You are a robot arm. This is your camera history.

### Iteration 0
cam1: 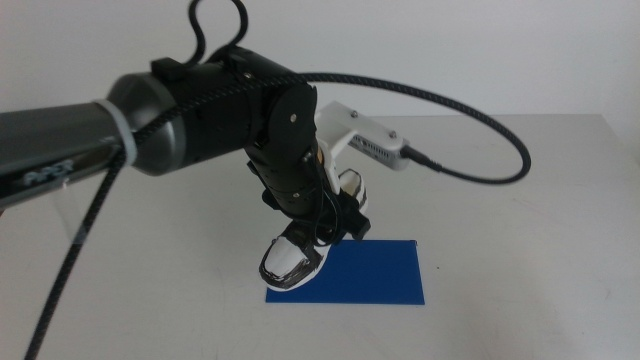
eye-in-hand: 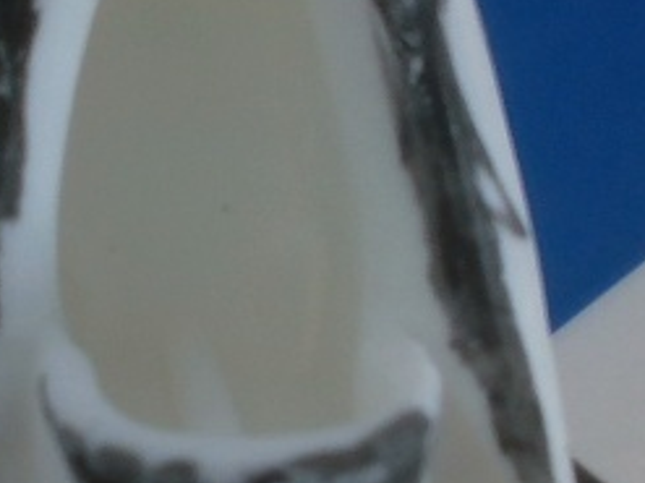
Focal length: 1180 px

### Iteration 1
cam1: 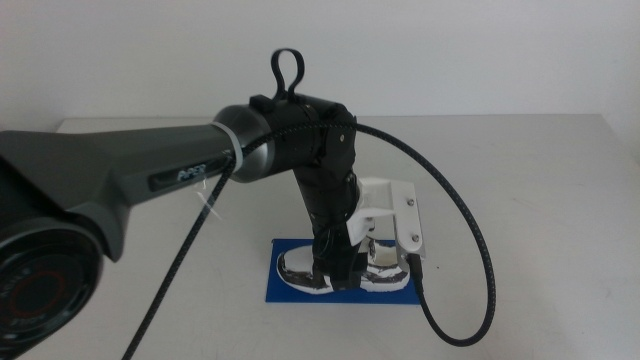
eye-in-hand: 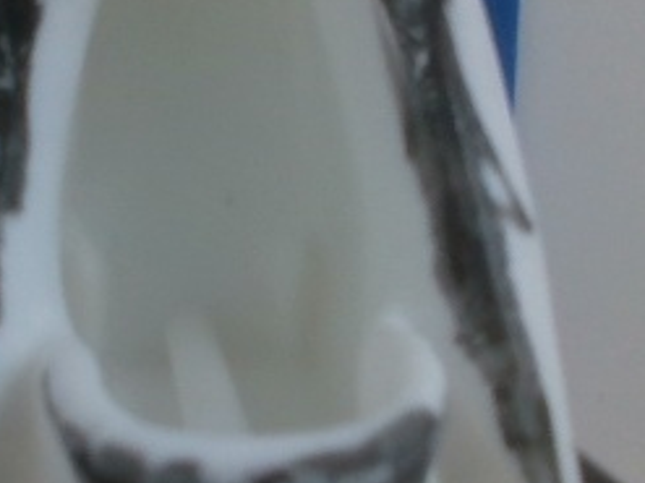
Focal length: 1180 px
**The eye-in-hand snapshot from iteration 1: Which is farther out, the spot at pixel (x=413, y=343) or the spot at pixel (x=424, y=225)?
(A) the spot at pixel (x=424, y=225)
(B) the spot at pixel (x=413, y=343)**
(A) the spot at pixel (x=424, y=225)

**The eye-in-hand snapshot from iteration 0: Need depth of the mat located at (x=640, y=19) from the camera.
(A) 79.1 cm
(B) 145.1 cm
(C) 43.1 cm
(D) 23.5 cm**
(D) 23.5 cm

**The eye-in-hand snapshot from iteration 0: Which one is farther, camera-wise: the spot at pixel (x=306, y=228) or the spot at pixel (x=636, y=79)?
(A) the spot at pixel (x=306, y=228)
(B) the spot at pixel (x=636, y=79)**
(B) the spot at pixel (x=636, y=79)

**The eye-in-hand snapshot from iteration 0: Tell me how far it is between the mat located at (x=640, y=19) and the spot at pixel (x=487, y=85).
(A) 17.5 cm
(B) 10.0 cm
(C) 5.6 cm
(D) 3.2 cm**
(D) 3.2 cm

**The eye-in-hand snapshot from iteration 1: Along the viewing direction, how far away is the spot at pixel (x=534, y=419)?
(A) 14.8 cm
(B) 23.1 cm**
(A) 14.8 cm

